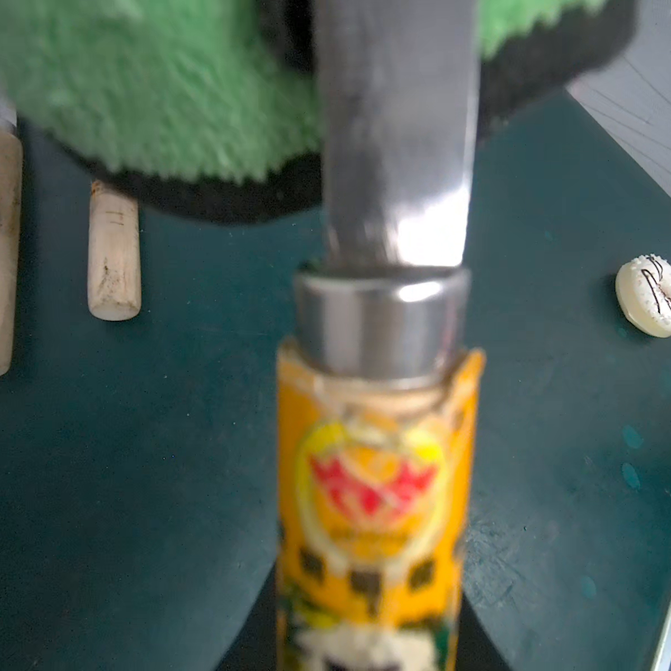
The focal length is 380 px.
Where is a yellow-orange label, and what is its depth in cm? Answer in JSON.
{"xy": [374, 599], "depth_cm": 5.3}
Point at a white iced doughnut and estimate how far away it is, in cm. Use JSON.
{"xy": [657, 299], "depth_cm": 31.1}
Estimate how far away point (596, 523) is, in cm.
24.9
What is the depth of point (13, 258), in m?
0.181
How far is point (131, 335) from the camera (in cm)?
19.7
